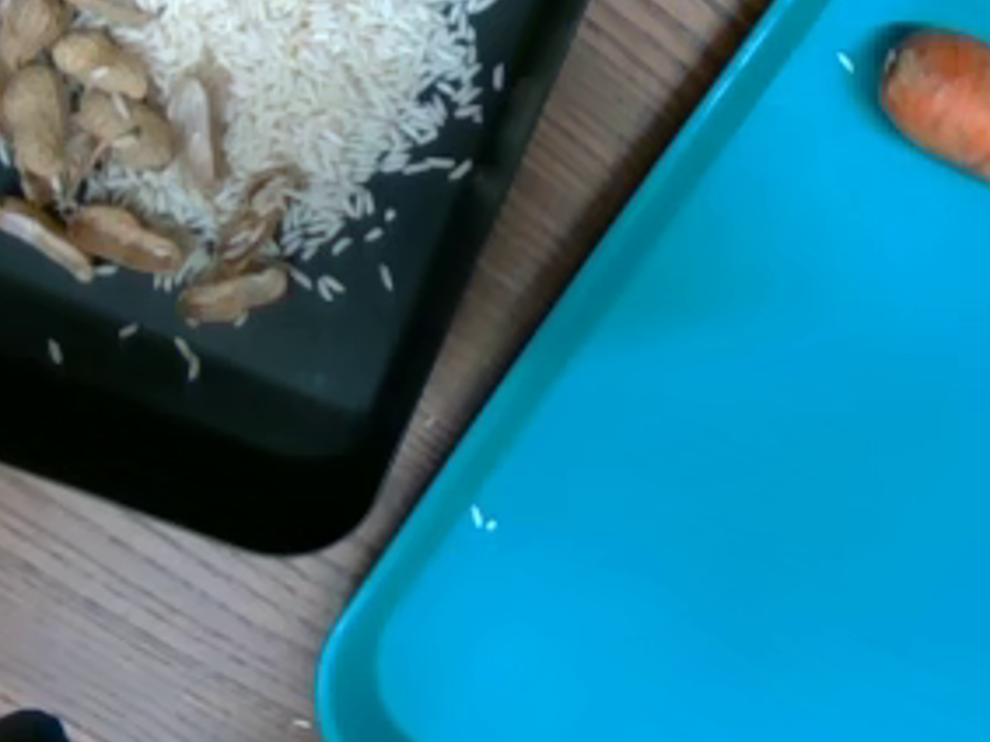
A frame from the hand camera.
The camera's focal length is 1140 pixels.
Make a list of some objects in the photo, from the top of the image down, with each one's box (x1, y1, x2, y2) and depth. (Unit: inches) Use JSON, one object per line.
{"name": "peanut", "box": [52, 32, 150, 98], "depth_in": 10.4}
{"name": "peanut", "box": [168, 77, 224, 196], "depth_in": 10.6}
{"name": "peanut", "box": [66, 206, 185, 276], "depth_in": 11.0}
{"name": "peanut", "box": [178, 266, 287, 326], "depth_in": 11.3}

